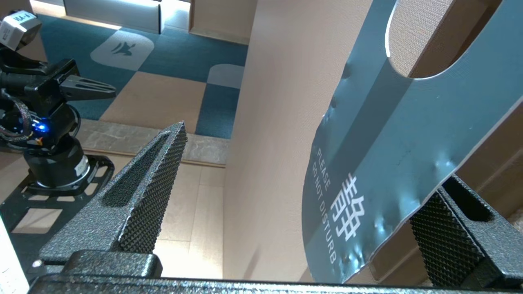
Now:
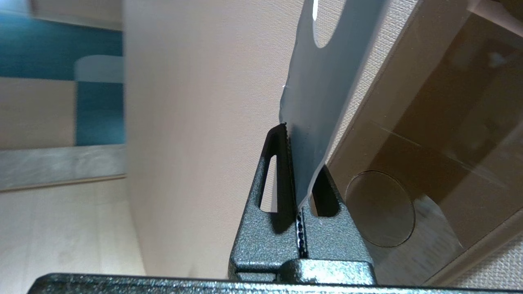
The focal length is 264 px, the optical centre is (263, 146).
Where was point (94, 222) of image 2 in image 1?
[195, 197]
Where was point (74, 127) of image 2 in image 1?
[198, 119]
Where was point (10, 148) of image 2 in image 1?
[154, 127]
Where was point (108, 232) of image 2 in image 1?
[203, 209]
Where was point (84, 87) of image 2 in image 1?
[211, 88]
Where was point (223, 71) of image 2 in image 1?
[311, 75]
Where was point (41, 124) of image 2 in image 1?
[176, 113]
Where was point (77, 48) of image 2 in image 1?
[213, 57]
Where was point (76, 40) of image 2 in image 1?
[214, 50]
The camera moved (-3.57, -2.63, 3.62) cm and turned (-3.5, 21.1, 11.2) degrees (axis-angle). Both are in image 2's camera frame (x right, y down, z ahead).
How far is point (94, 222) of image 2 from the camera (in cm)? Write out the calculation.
Match in image 1: (195, 197)
Lens distortion: small
With the camera's turn undone = (195, 197) rotated by (3.5, -21.1, -11.2) degrees = (90, 213)
Disparity in y = 213 − 222 = -9 px, too small to triangulate
Depth by eye ≈ 98.5 cm
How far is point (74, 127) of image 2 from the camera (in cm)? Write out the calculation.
Match in image 1: (198, 119)
Lens distortion: small
With the camera's turn undone = (198, 119) rotated by (3.5, -21.1, -11.2) degrees = (71, 122)
Disparity in y = 122 − 127 = -5 px, too small to triangulate
Depth by eye ≈ 136.1 cm
